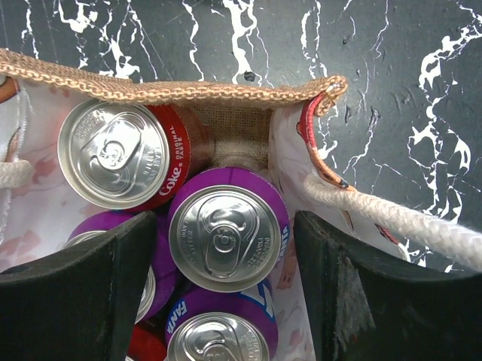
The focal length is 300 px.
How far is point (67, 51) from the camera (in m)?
0.241
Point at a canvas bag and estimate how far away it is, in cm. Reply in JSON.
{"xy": [261, 123], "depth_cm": 24.1}
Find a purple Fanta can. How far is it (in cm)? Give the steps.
Pixel: (212, 325)
Opposite edges: (166, 328), (275, 319)
Size in the image = √((275 − 166)² + (328 − 319)²) = 109 px
Actual size ≈ 6.0 cm
Distance = focal length × actual size / size in the image = 300 × 6.0 / 109 = 16.5 cm
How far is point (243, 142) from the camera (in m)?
0.247
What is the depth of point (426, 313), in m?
0.053
